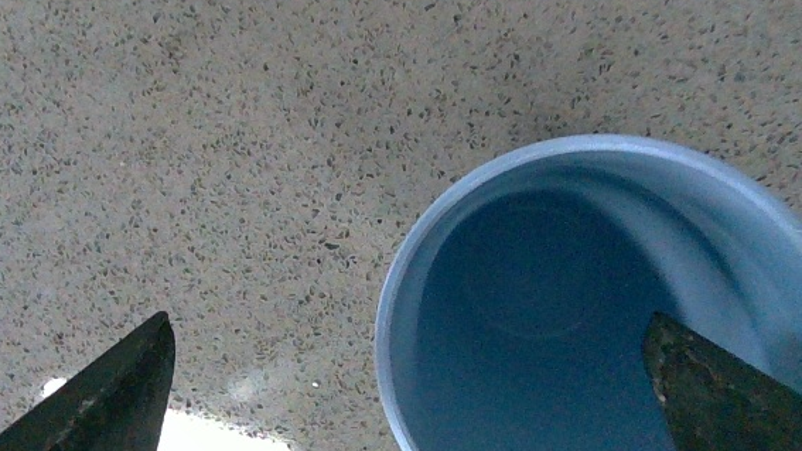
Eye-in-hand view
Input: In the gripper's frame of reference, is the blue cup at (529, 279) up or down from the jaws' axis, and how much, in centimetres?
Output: 4.9 down
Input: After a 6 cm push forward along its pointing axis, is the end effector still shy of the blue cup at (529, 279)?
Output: yep
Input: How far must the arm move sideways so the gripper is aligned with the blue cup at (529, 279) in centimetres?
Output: 5.4 to the right
